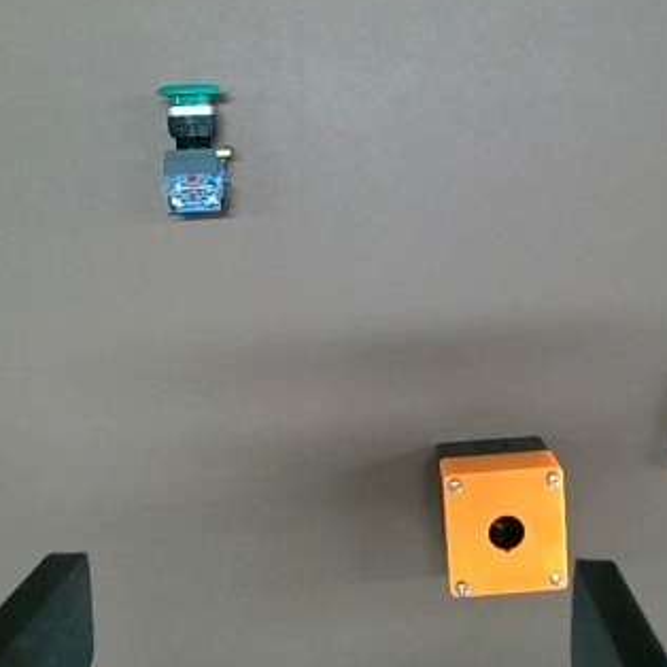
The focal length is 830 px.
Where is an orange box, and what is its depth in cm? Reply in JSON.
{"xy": [504, 510], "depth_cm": 49.3}
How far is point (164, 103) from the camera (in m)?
0.52
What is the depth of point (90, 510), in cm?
55.2
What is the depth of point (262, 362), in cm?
54.1
